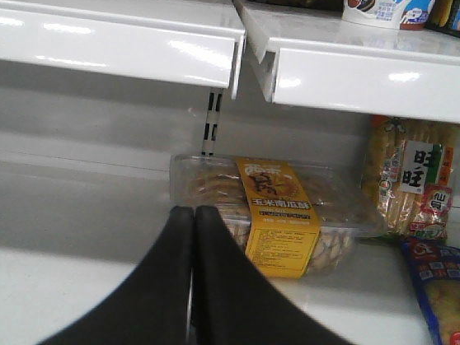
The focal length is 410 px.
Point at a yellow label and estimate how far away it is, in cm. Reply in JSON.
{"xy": [284, 221], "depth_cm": 42.7}
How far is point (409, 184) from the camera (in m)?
0.552
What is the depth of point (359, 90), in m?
0.206
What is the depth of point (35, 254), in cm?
47.6
